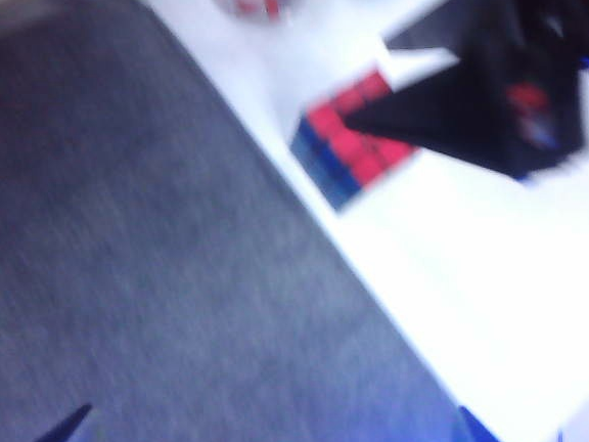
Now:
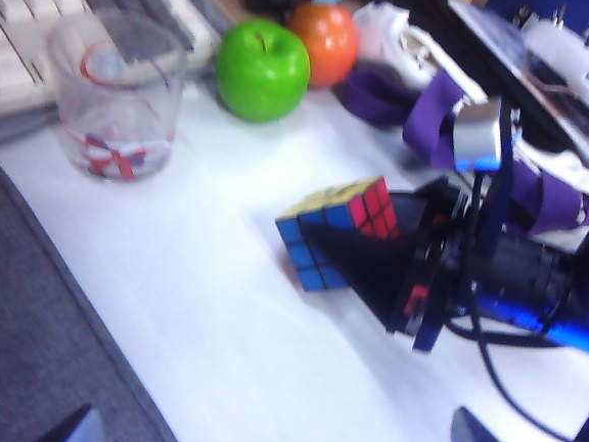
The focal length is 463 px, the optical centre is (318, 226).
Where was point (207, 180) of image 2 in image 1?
[346, 15]
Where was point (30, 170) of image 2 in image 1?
[179, 15]
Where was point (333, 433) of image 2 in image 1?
[480, 266]
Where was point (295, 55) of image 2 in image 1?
out of view
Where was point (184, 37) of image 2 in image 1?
out of view
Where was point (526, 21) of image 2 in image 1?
out of view
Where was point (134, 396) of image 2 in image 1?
[317, 235]
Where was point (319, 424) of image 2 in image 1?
[468, 258]
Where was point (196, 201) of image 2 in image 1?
[338, 40]
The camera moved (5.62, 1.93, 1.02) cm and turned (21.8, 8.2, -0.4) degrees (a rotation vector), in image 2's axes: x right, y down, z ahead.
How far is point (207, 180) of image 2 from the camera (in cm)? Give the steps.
In image 1: (346, 15)
Lens distortion: small
Corrected for the turn = (346, 15) rotated by (-21.8, -8.2, 0.4) degrees = (280, 204)
Parallax in x = 280 - 207 = 73 px
Pixels from centre = 280 - 318 = -38 px
Depth = (focal length * move right - pixels from centre * move ahead) / parallax = (463 * 5.62 - (-38) * 1.02) / 73 = (2602.06 - (-38.76)) / 73 = 2640.82 / 73 = 36.2 cm
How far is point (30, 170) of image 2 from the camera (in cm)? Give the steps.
In image 1: (179, 15)
Lens distortion: small
Corrected for the turn = (179, 15) rotated by (-21.8, -8.2, 0.4) degrees = (120, 198)
Parallax in x = 120 - 30 = 90 px
Pixels from centre = 120 - 318 = -198 px
Depth = (focal length * move right - pixels from centre * move ahead) / parallax = (463 * 5.62 - (-198) * 1.02) / 90 = (2602.06 - (-201.96)) / 90 = 2804.02 / 90 = 31.2 cm
